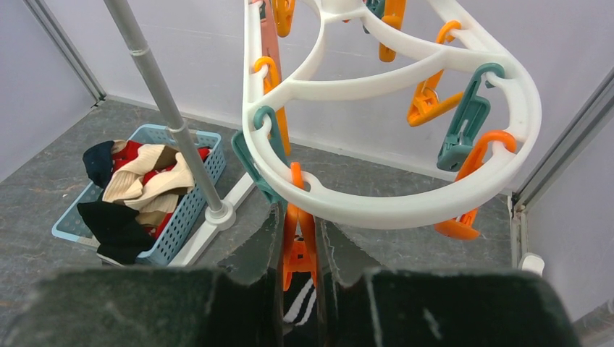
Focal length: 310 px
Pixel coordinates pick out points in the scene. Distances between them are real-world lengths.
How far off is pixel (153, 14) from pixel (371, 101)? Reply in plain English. The actual distance between pixel (371, 101) and pixel (153, 14) is close to 51.6 centimeters.
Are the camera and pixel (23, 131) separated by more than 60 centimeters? yes
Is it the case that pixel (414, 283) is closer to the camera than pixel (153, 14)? yes
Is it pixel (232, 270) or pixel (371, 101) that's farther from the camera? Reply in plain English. Seen from the camera, of pixel (232, 270) and pixel (371, 101) the further one is pixel (371, 101).
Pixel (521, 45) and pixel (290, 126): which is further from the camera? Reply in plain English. From the camera's viewpoint, the farther of pixel (521, 45) and pixel (290, 126) is pixel (290, 126).
